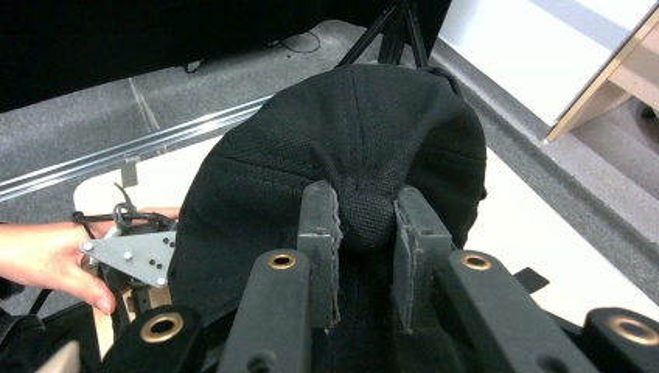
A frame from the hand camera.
The surface at (33, 187) or the surface at (513, 28), which one's closer?
The surface at (33, 187)
How far back from the surface at (636, 219) is the surface at (608, 123) along the optical axis?
About 0.29 m
If I'm looking through this camera, how far away is the surface at (160, 38)?
About 1.24 m
Going by depth from the camera, is the surface at (535, 87) the nearer one relative to the surface at (421, 176)?
No
Estimate how far the surface at (513, 28) lies from the surface at (33, 187) in the physical scene.
About 1.87 m
In the actual world, the surface at (421, 176) is how far from the surface at (535, 87)?
About 1.52 m
